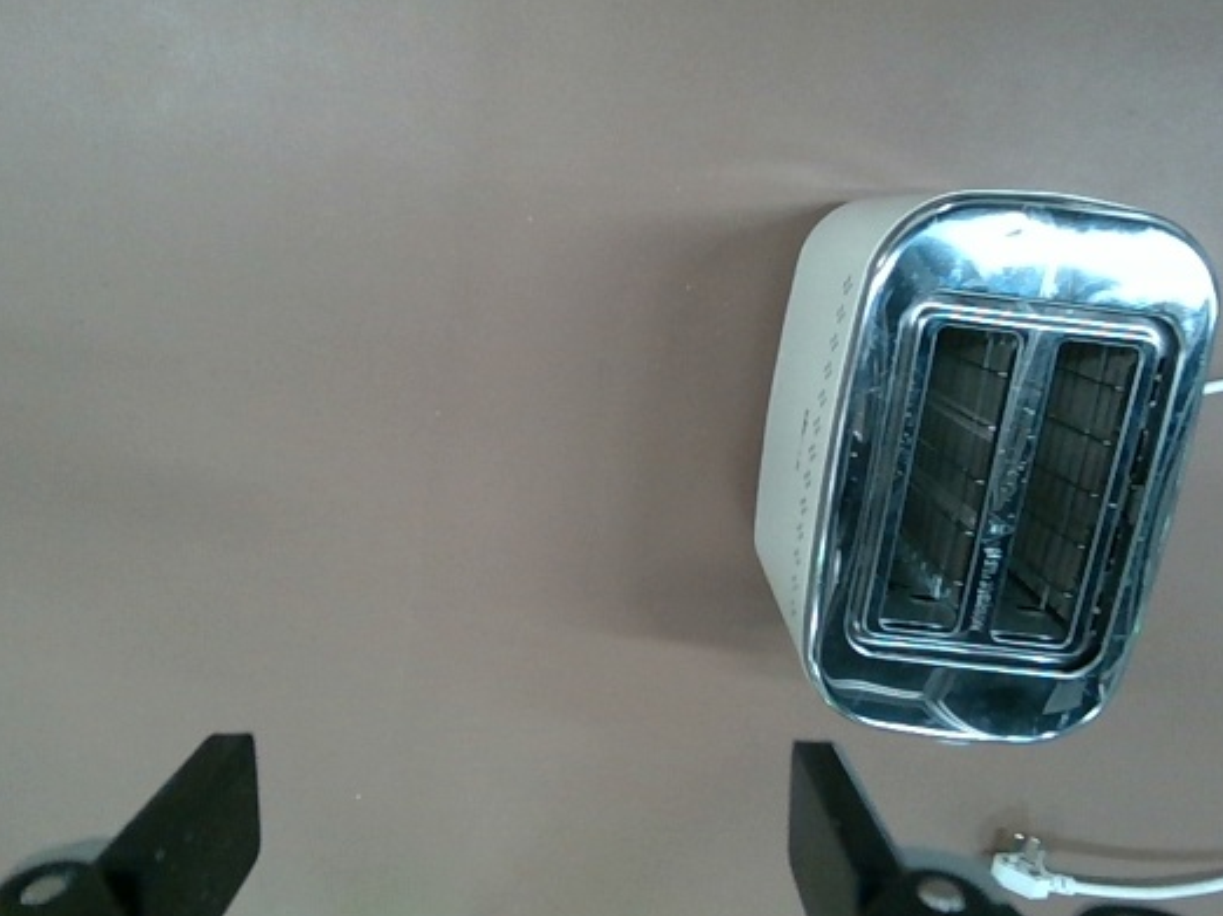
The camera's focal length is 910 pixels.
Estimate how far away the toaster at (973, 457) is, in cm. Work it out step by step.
Actual size ≈ 24.9 cm
Edges: (919, 731), (1026, 193)
Size in the image = sqrt((1026 - 919)^2 + (731 - 193)^2) = 549 px
Distance = focal length * actual size / size in the image = 910 * 24.9 / 549 = 41.3 cm
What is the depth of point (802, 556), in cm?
43.5
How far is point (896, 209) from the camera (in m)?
0.413
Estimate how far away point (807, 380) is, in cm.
46.4
